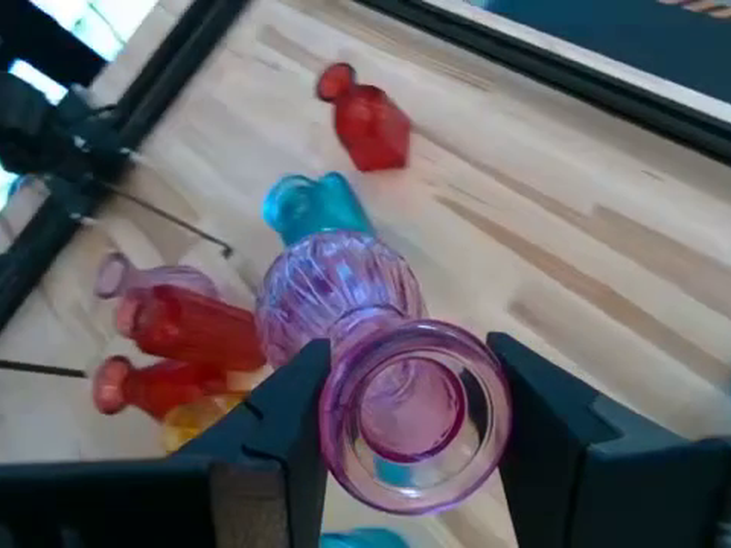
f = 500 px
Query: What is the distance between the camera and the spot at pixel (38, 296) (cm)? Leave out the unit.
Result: 65.9
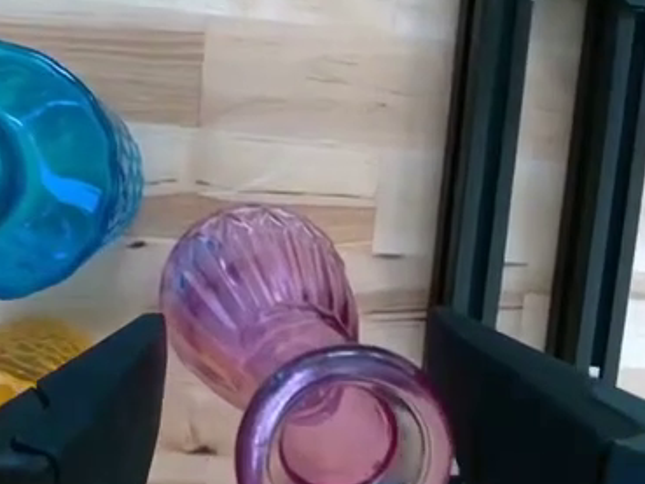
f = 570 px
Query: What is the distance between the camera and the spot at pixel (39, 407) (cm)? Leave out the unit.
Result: 6.3
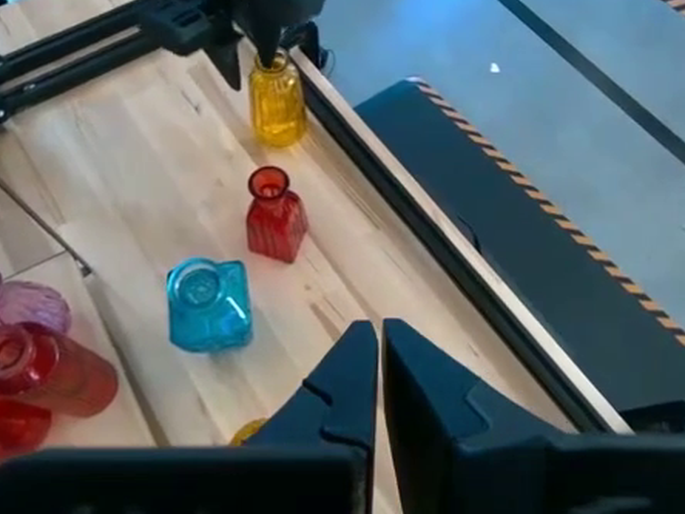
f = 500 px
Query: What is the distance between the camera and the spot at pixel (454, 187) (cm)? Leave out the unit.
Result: 156.0
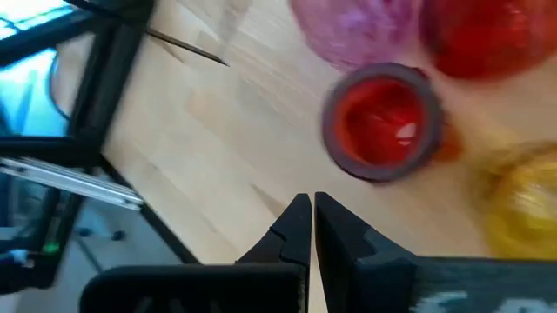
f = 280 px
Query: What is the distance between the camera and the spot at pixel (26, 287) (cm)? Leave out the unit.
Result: 45.7
